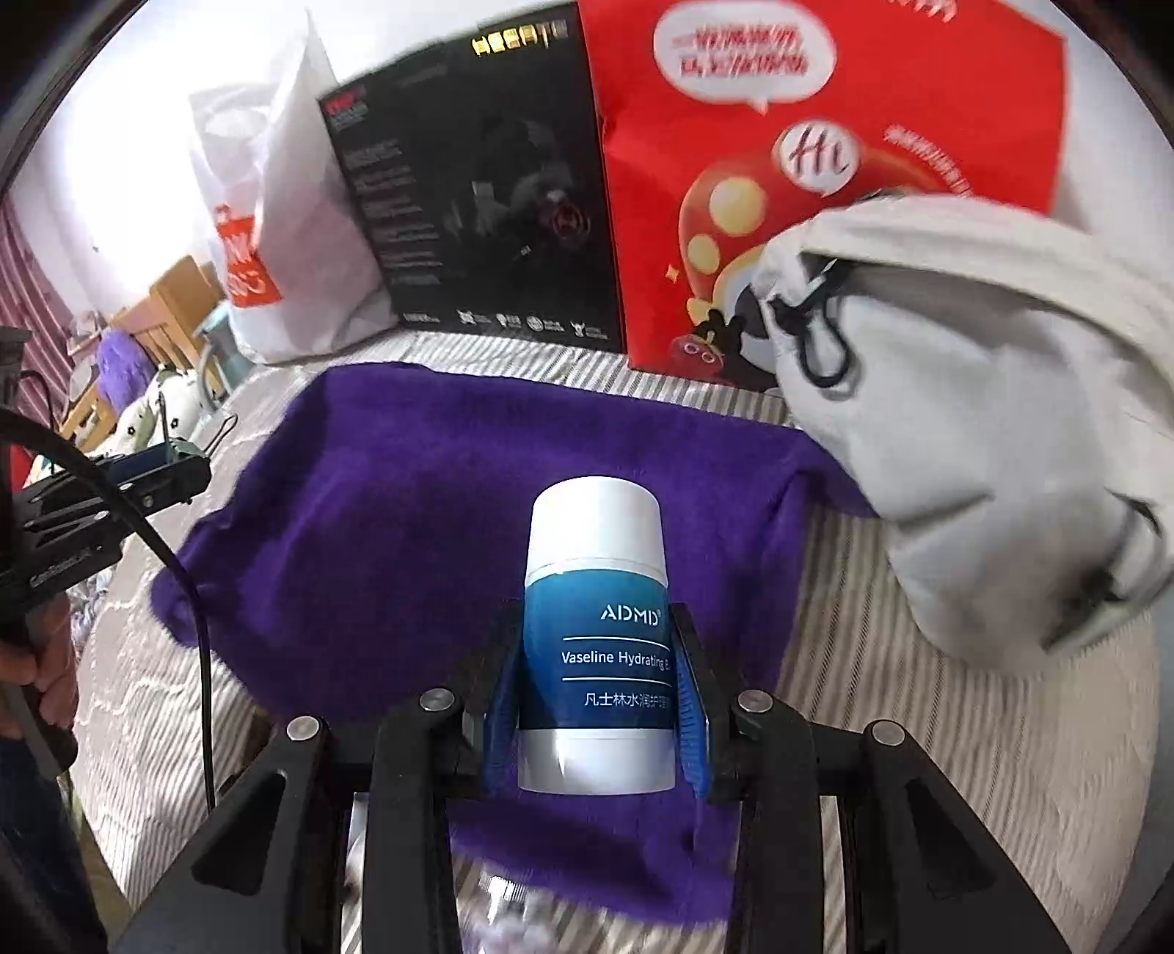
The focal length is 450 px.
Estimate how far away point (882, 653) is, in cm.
16.8
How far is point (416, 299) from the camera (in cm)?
32.7
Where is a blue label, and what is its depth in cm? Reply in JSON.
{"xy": [596, 657], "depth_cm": 8.7}
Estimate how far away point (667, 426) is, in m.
0.213
